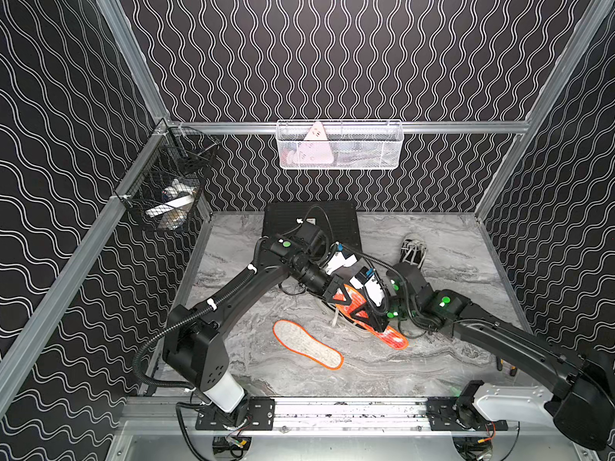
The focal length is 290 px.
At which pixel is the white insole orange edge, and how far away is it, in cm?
(293, 335), 89.1 cm
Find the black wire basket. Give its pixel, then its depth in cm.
(163, 191), 85.4 cm
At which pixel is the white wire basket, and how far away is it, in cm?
(320, 144), 94.2 cm
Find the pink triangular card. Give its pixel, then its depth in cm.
(322, 153), 88.9 cm
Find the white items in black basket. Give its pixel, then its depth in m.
(177, 198), 0.763 m
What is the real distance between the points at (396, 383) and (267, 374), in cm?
37.1
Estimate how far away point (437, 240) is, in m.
1.143
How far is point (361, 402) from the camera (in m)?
0.786
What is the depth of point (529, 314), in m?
0.969
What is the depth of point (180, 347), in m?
0.471
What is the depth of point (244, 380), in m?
0.819
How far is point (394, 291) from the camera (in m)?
0.604
